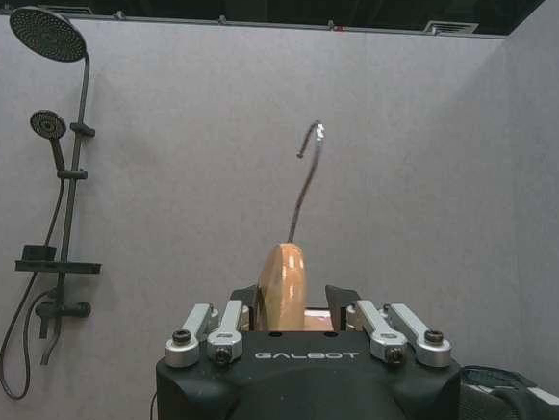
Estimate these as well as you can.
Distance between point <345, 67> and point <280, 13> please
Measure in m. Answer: 3.41
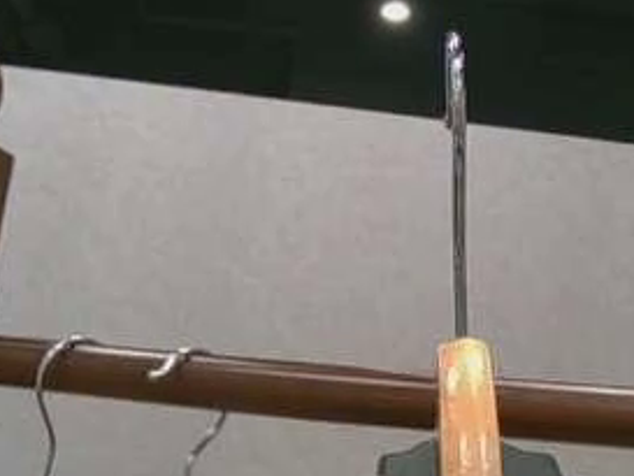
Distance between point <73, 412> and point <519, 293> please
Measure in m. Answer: 0.74
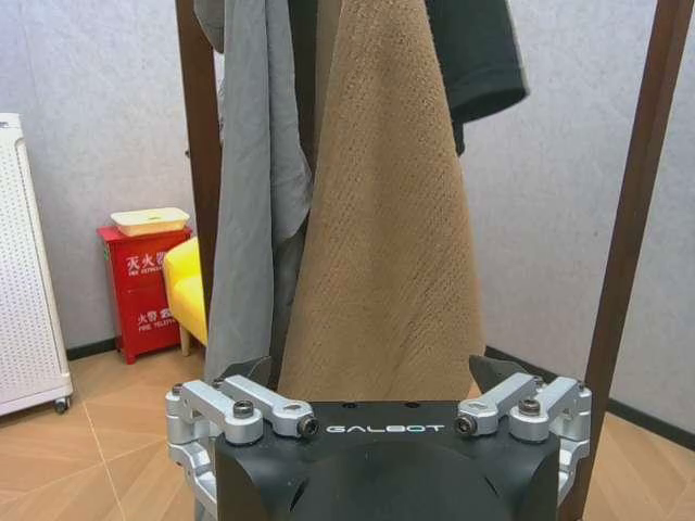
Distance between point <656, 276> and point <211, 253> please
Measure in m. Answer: 1.54
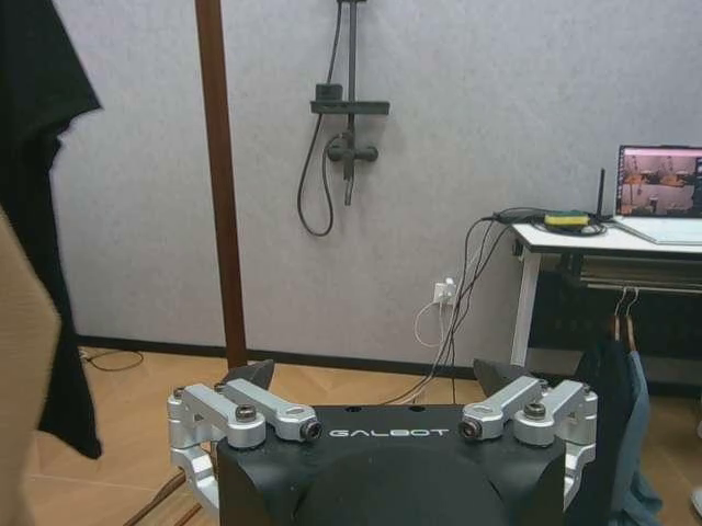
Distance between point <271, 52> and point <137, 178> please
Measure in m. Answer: 0.78
